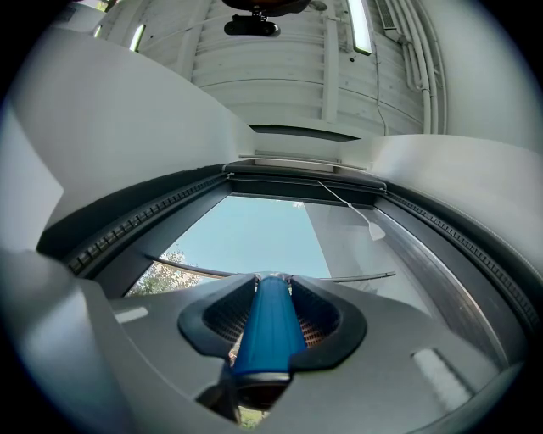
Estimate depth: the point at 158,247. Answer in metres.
Looks like 0.171 m.
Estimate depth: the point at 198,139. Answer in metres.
Looks like 0.315 m.
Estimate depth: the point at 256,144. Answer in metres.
Looks like 1.042 m.
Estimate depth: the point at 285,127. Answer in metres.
Looks like 1.097 m.
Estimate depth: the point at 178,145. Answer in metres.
Looks like 0.244 m.
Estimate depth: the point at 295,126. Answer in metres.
Looks like 1.064 m.
